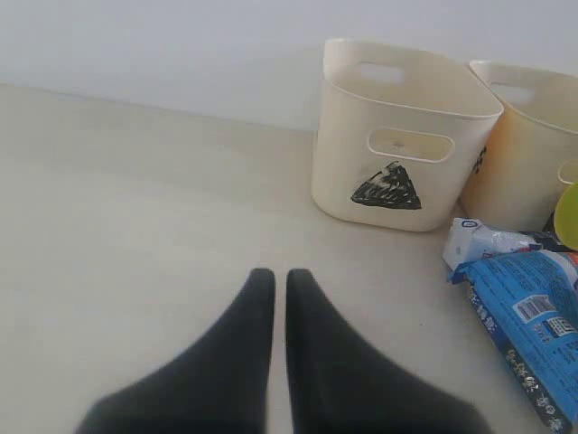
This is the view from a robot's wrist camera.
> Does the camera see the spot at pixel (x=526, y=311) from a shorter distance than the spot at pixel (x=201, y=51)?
yes
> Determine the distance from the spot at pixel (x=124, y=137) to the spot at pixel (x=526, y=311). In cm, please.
43.9 cm
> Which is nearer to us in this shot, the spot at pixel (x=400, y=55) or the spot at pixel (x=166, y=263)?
the spot at pixel (x=166, y=263)
